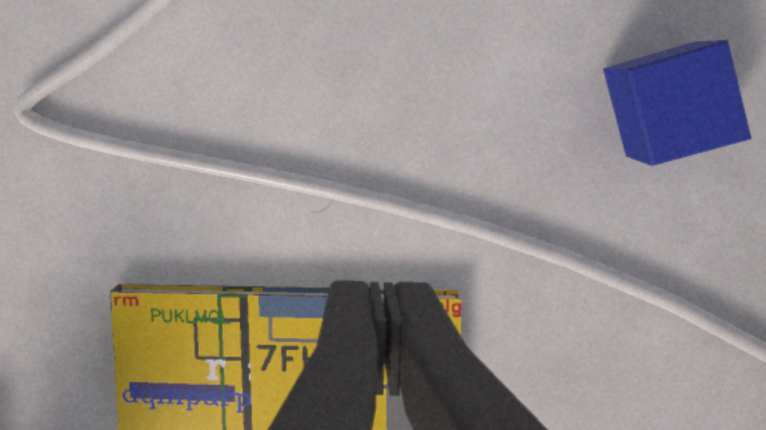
L/R of the block at (678,103) w.r.t. gripper ... right
L/R of the spot at pixel (224,12) w.r.t. gripper ... left
L/R of the spot at pixel (520,273) w.r.t. gripper ... right
vertical gripper jog to the block at (678,103) in wrist frame ... 36mm up
the spot at pixel (520,273) depth along approach from the fingertips ... 110mm
the block at (678,103) depth value ... 196mm
